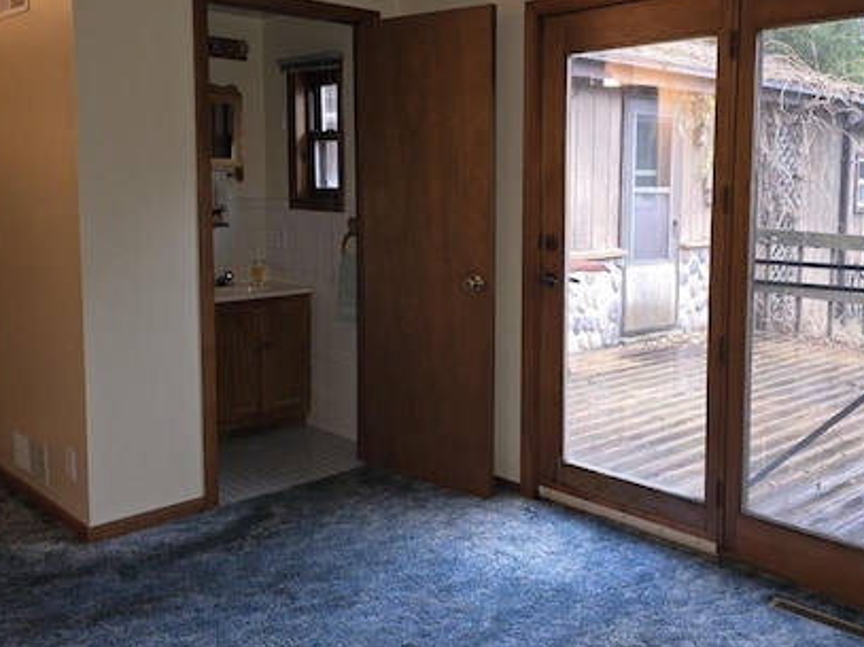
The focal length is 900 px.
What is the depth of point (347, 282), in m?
4.62
